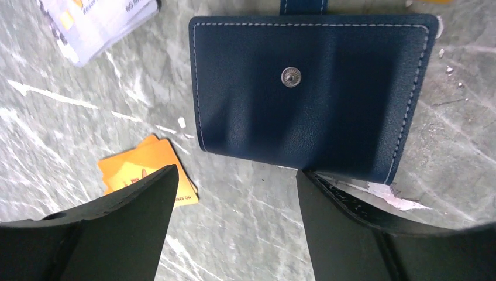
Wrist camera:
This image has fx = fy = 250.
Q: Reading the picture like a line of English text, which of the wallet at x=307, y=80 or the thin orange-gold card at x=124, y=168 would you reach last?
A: the wallet
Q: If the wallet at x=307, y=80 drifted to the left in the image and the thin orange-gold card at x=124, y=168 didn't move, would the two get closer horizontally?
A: yes
